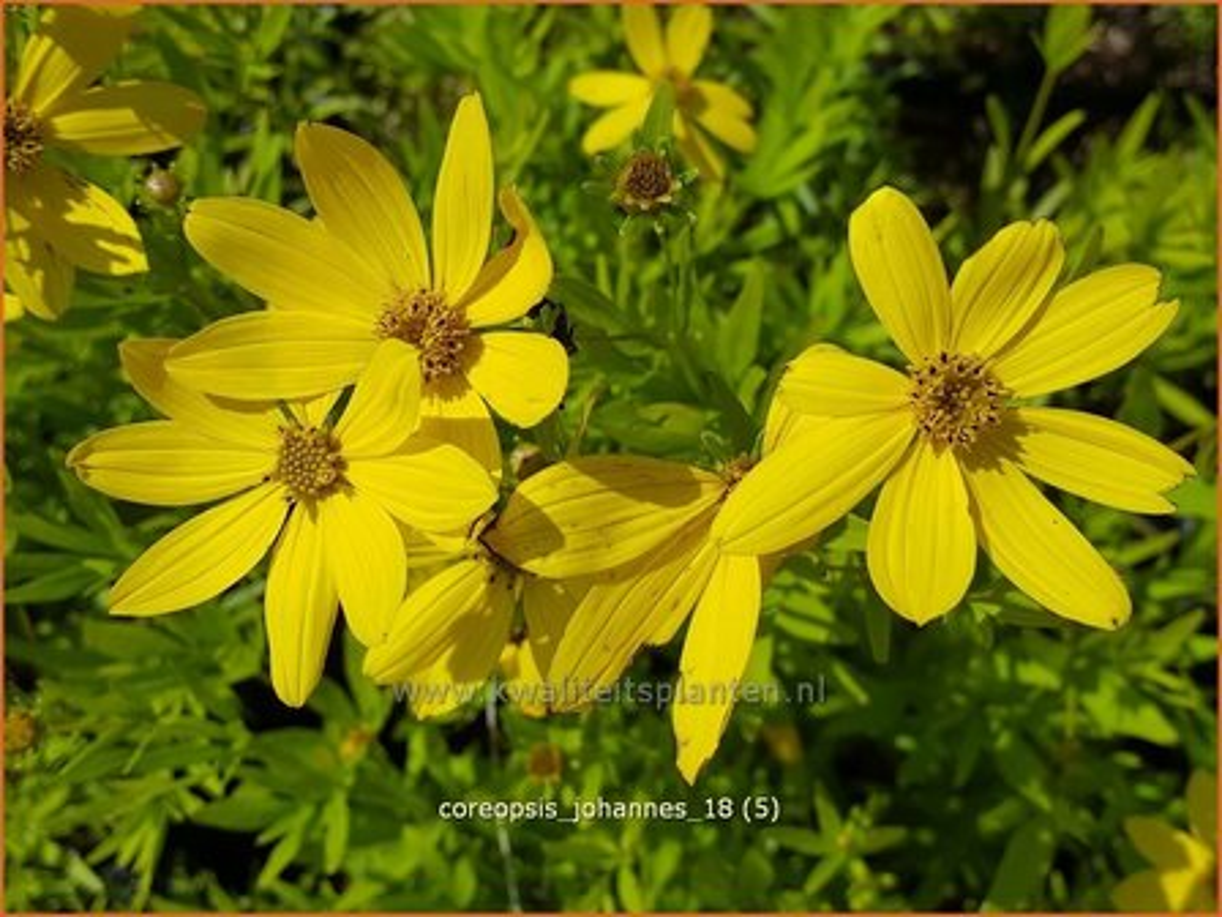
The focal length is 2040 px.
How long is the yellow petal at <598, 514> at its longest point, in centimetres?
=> 2.5cm
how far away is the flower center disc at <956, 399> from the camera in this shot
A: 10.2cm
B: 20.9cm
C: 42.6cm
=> B: 20.9cm
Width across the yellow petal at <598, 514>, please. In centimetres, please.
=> 1.2cm
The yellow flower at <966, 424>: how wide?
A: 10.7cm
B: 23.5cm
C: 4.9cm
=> C: 4.9cm
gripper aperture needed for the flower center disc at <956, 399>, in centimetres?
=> 1.0cm
